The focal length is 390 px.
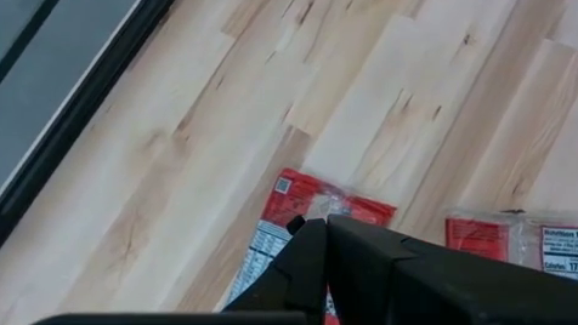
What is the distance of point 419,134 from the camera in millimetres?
348

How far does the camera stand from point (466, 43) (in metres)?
0.364

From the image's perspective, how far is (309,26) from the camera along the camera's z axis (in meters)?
0.403

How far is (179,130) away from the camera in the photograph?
0.397m

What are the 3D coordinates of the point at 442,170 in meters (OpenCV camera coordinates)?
(0.131, 0.007, 0.335)

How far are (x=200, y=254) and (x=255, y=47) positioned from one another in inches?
8.39

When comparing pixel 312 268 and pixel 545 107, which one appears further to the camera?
pixel 545 107

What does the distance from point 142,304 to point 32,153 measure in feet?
0.658

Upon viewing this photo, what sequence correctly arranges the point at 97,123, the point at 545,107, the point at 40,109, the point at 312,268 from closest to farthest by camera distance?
the point at 312,268
the point at 545,107
the point at 97,123
the point at 40,109

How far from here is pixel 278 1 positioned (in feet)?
1.373

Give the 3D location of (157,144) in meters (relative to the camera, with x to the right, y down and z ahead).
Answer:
(-0.134, -0.018, 0.398)

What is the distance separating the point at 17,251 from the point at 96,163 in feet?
0.390

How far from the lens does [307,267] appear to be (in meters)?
0.074

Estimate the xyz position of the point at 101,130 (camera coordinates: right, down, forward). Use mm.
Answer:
(-200, -34, 416)

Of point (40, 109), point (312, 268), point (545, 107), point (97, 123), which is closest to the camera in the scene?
point (312, 268)

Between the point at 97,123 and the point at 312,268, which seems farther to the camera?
the point at 97,123

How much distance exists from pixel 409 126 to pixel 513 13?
0.146m

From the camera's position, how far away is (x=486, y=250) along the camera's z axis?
0.312 metres

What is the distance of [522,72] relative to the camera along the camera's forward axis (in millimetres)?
346

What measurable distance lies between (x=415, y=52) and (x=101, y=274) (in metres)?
0.364

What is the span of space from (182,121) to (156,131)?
0.030 metres

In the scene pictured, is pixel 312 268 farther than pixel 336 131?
No

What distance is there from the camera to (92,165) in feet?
1.332
